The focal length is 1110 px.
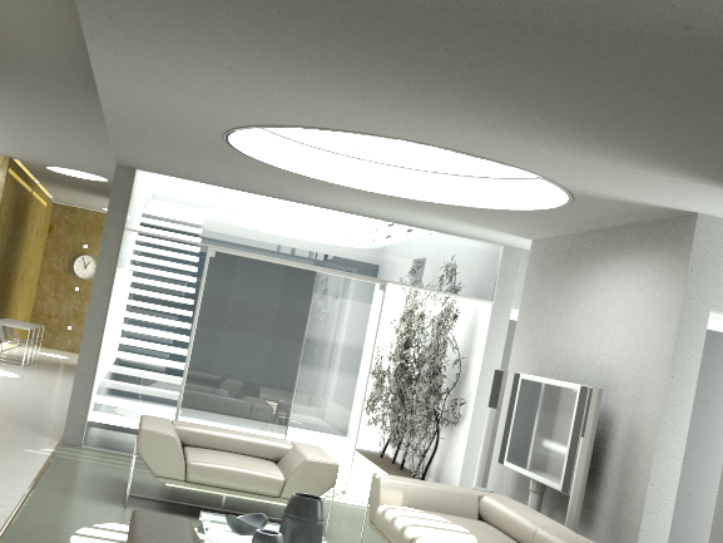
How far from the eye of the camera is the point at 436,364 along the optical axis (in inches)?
504

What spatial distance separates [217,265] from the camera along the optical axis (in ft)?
34.9

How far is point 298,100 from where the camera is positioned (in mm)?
6104

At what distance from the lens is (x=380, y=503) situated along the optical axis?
763 centimetres

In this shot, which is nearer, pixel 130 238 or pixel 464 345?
pixel 130 238

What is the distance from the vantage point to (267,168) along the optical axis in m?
8.95

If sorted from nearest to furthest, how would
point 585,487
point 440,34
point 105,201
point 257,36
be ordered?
1. point 440,34
2. point 257,36
3. point 585,487
4. point 105,201

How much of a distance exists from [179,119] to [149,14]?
257 cm

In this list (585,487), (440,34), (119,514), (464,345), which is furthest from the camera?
(464,345)

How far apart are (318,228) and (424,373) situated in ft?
7.72

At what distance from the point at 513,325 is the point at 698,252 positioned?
4.21 metres

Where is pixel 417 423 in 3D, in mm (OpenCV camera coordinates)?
(601, 1627, 11930)

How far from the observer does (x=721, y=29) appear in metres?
3.76

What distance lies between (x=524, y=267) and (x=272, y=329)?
2.62m

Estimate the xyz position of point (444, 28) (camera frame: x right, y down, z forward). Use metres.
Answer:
(0.31, -0.92, 4.29)

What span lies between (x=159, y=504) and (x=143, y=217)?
3.35 meters

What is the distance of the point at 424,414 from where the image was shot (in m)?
11.3

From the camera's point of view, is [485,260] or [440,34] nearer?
[440,34]

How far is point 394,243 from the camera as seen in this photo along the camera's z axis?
11015 mm

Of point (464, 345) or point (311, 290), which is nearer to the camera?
point (311, 290)

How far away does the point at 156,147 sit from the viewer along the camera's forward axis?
8.90m

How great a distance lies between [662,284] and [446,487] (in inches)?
80.3

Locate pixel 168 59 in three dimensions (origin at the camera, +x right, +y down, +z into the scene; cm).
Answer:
(-99, -108, 567)
